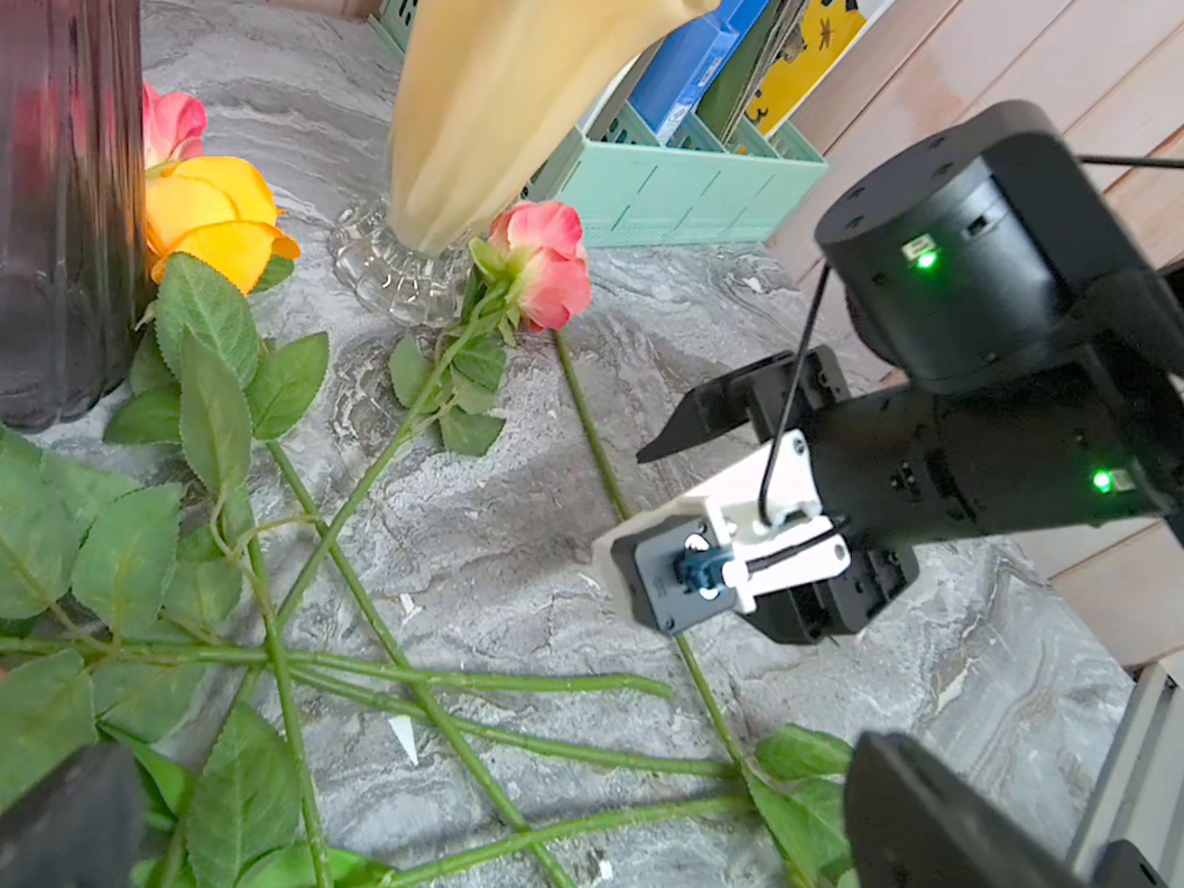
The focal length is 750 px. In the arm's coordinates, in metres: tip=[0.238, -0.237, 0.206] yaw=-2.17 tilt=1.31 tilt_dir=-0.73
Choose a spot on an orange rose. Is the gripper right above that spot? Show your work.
Orange rose: at (215, 215)
Spot straight below the gripper: below the image
Error right in the image: about -0.068 m
Error up in the image: about 0.220 m
Image right, in the arm's axes = (cos(yaw), sin(yaw)) = (cos(-2.17), sin(-2.17)) = (-0.564, -0.826)
Image up, in the arm's axes = (-sin(yaw), cos(yaw)) = (0.826, -0.564)
Move = error right * image right + error up * image up = -0.068 * (-0.564, -0.826) + 0.220 * (0.826, -0.564) = (0.220, -0.068) m
Goal = tip + move = (0.238, -0.237) + (0.220, -0.068) = (0.458, -0.305) m
Distance to move = sqrt(0.220^2 + (-0.068)^2) = 0.230 m
Lined up (within 0.02 m)? 0.230 >= 0.02, so no
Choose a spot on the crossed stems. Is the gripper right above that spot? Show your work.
Crossed stems: at (425, 680)
Spot straight below the gripper: below the image
Error right in the image: about 0.059 m
Error up in the image: about 0.091 m
Image right, in the arm's axes = (cos(yaw), sin(yaw)) = (cos(-2.17), sin(-2.17)) = (-0.564, -0.826)
Image up, in the arm's axes = (-sin(yaw), cos(yaw)) = (0.826, -0.564)
Move = error right * image right + error up * image up = 0.059 * (-0.564, -0.826) + 0.091 * (0.826, -0.564) = (0.042, -0.100) m
Goal = tip + move = (0.238, -0.237) + (0.042, -0.100) = (0.280, -0.337) m
Distance to move = sqrt(0.042^2 + (-0.100)^2) = 0.108 m
Lined up (within 0.02 m)? 0.108 >= 0.02, so no
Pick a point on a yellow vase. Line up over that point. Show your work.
Yellow vase: at (528, 22)
Spot straight below the gripper: below the image
Error right in the image: about 0.023 m
Error up in the image: about 0.261 m
Image right, in the arm's axes = (cos(yaw), sin(yaw)) = (cos(-2.17), sin(-2.17)) = (-0.564, -0.826)
Image up, in the arm's axes = (-sin(yaw), cos(yaw)) = (0.826, -0.564)
Move = error right * image right + error up * image up = 0.023 * (-0.564, -0.826) + 0.261 * (0.826, -0.564) = (0.203, -0.166) m
Goal = tip + move = (0.238, -0.237) + (0.203, -0.166) = (0.441, -0.403) m
Distance to move = sqrt(0.203^2 + (-0.166)^2) = 0.262 m
Already lined up (within 0.02 m)? 0.262 >= 0.02, so no
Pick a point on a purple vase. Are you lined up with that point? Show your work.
Purple vase: at (6, 34)
Spot straight below the gripper: below the image
Error right in the image: about -0.122 m
Error up in the image: about 0.160 m
Image right, in the arm's axes = (cos(yaw), sin(yaw)) = (cos(-2.17), sin(-2.17)) = (-0.564, -0.826)
Image up, in the arm's axes = (-sin(yaw), cos(yaw)) = (0.826, -0.564)
Move = error right * image right + error up * image up = -0.122 * (-0.564, -0.826) + 0.160 * (0.826, -0.564) = (0.201, 0.011) m
Goal = tip + move = (0.238, -0.237) + (0.201, 0.011) = (0.439, -0.226) m
Distance to move = sqrt(0.201^2 + 0.011^2) = 0.201 m
Lined up (within 0.02 m)? 0.201 >= 0.02, so no
